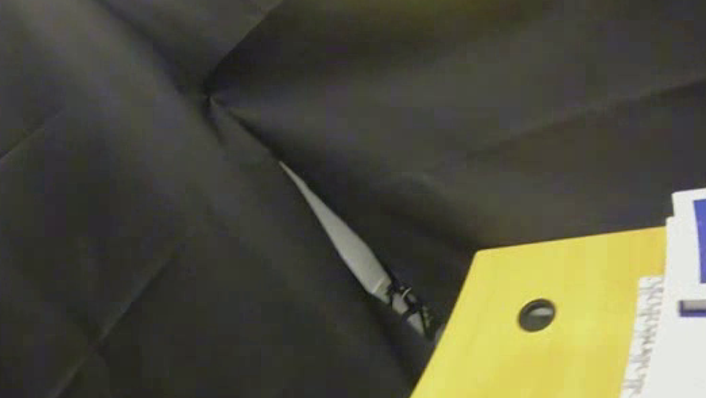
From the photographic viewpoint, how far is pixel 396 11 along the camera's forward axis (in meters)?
0.60

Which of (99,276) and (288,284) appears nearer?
(99,276)

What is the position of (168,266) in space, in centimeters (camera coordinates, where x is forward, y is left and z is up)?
(71.2, 31.8, -12.8)

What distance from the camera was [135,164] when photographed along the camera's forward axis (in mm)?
736

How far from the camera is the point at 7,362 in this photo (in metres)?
0.48

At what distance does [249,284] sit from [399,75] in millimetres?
502

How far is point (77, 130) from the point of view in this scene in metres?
0.69

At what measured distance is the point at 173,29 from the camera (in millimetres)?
815

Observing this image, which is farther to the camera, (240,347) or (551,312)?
(240,347)

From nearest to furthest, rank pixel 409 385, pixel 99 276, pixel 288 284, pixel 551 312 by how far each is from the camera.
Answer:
1. pixel 551 312
2. pixel 99 276
3. pixel 288 284
4. pixel 409 385

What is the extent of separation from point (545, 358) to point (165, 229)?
64.6cm

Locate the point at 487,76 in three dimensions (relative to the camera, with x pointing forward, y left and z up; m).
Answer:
(0.601, -0.202, 0.207)

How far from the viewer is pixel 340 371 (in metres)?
0.86

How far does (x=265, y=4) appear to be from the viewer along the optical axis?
0.69 metres

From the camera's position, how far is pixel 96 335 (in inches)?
23.44

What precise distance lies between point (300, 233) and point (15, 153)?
576 millimetres

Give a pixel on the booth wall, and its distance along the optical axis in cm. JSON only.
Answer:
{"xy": [35, 251], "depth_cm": 58.0}

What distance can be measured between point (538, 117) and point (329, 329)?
611 mm
